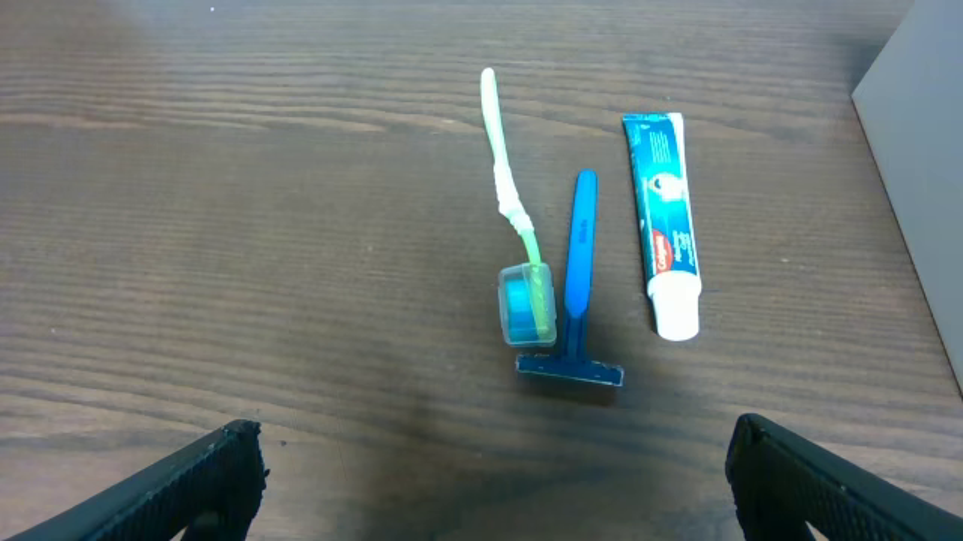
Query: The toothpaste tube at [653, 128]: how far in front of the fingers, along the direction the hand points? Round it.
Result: Roughly 19 cm ahead of the tips.
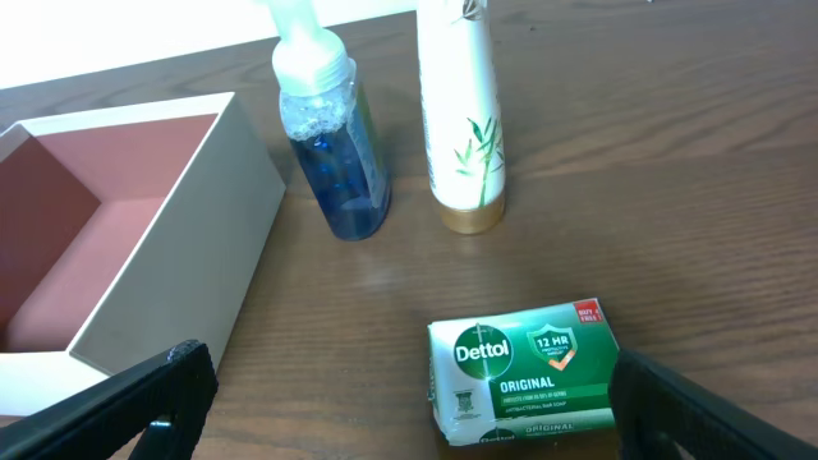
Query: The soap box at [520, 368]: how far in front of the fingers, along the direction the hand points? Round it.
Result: Roughly 8 cm ahead of the tips.
